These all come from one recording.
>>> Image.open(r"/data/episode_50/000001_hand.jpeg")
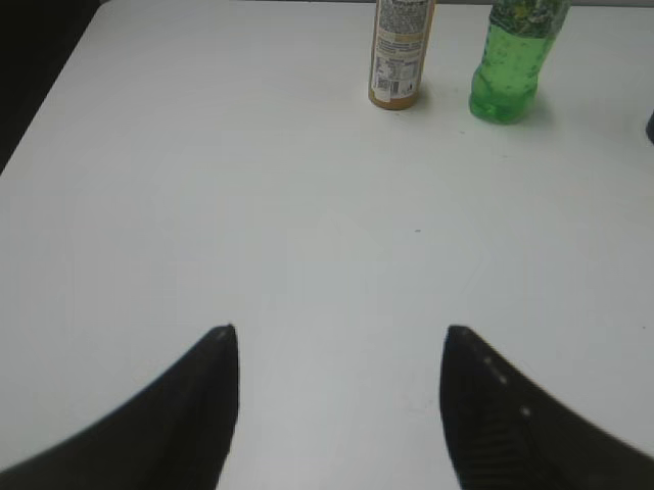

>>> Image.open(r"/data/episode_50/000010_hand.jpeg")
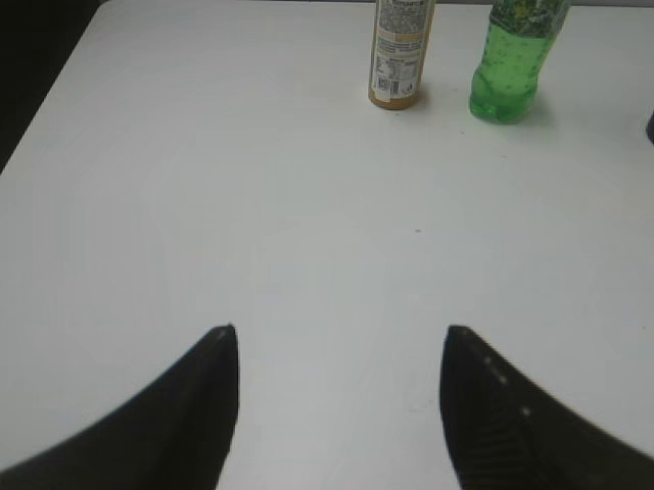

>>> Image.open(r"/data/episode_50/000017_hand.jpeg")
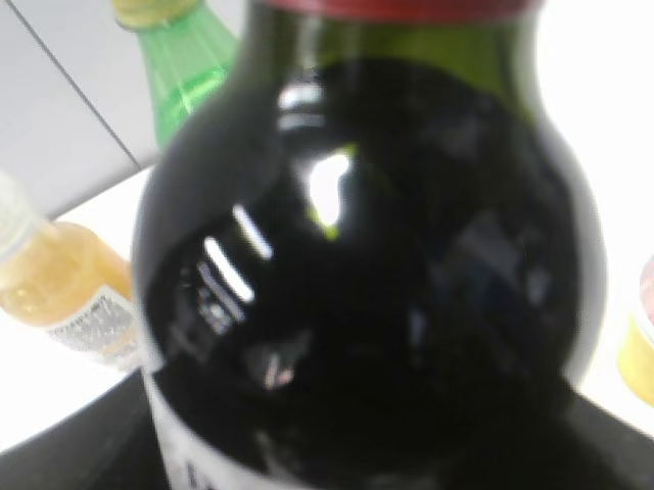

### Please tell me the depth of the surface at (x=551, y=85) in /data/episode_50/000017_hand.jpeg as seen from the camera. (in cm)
~41.3 cm

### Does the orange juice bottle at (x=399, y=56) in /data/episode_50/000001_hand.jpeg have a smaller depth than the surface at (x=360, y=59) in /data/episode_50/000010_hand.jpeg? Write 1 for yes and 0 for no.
1

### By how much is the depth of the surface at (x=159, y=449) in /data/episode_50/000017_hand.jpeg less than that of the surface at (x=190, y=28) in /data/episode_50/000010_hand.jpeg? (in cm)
52.4 cm

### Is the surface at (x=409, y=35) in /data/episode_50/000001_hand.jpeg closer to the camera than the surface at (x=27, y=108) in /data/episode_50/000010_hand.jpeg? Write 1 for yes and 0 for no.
1

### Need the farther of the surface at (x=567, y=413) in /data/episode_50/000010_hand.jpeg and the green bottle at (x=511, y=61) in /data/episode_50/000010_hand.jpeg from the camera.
the green bottle at (x=511, y=61) in /data/episode_50/000010_hand.jpeg

